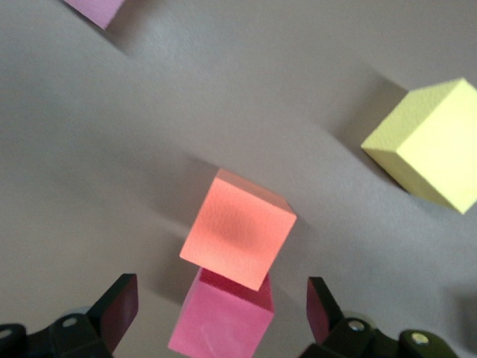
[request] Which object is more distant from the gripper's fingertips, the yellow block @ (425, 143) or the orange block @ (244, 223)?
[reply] the yellow block
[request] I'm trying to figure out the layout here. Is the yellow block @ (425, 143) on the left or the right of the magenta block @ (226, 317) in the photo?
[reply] right
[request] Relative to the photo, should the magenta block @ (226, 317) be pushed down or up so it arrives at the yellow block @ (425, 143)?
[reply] up
